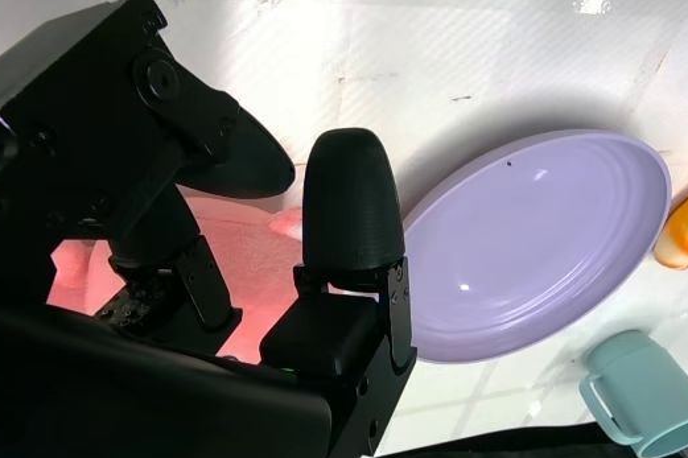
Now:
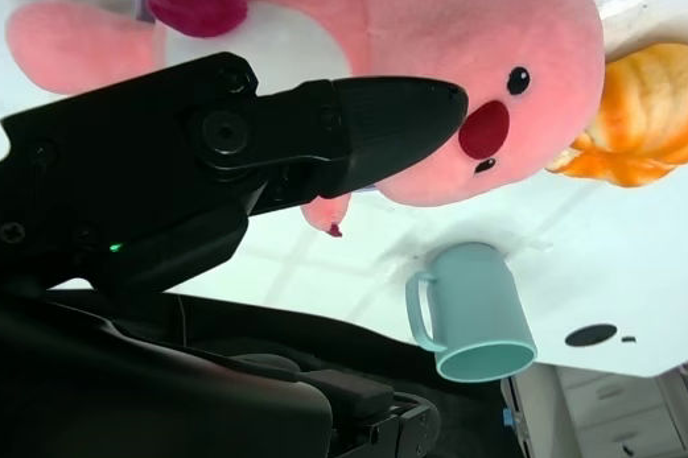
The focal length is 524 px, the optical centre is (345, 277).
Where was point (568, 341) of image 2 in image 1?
out of view
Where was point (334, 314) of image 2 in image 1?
[511, 425]
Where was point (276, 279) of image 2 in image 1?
[460, 417]
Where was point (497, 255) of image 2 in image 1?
[642, 335]
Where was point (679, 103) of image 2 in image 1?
out of view
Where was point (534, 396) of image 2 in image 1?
hidden
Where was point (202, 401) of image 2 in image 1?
on the gripper
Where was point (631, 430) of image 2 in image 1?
out of view
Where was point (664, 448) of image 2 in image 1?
out of view
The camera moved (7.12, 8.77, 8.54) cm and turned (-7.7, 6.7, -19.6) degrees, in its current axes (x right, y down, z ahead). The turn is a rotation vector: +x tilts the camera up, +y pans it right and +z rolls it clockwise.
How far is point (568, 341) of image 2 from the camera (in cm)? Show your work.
Same point in image 1: out of view, so can't triangulate
Depth ≈ 61.1 cm
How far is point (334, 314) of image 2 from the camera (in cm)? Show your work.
Same point in image 1: (511, 425)
Lens distortion: small
Without the rotation = (511, 425) rotated by (7.7, -6.7, 19.6) degrees = (399, 384)
Disparity in y = 384 − 314 = 70 px
Pixels from centre = 384 − 277 = 107 px
Depth = (focal length × move down − pixels from centre × move ahead) / disparity = (524 × 8.77 − 107 × 8.54) / 70 = (4595.48 − 913.78) / 70 = 3681.7 / 70 = 52.6 cm
